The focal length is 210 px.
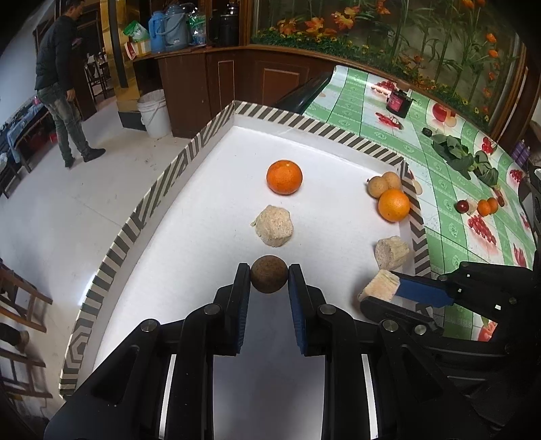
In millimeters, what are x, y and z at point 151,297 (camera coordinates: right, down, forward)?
(-83, 54, 125)

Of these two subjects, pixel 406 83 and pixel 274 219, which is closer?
pixel 274 219

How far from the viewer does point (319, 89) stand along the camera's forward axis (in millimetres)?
395

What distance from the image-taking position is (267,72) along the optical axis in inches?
42.17

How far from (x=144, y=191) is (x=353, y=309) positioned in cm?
139.4

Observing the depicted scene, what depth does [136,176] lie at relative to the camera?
1.260 m

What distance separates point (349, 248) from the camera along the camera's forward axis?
169 millimetres

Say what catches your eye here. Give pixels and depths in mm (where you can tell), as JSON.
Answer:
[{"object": "white tray", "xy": [189, 271], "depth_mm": 141}, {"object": "dark jar", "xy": [399, 102], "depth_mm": 360}, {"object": "white bucket", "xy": [154, 112], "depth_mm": 1335}, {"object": "man", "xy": [63, 78]}, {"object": "small brown round fruit", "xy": [269, 278], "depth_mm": 114}]

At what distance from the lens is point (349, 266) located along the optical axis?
0.160 meters

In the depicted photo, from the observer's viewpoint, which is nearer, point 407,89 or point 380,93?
point 407,89

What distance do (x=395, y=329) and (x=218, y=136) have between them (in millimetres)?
232

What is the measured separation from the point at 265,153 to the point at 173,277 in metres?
0.159

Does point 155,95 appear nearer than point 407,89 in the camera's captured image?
No

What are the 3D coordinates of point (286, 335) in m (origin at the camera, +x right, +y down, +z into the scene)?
(0.012, 0.077, 0.126)

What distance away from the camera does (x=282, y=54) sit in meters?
0.944

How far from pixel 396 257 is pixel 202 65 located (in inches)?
54.60

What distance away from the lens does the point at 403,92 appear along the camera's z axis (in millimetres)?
357

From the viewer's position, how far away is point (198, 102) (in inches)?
48.01
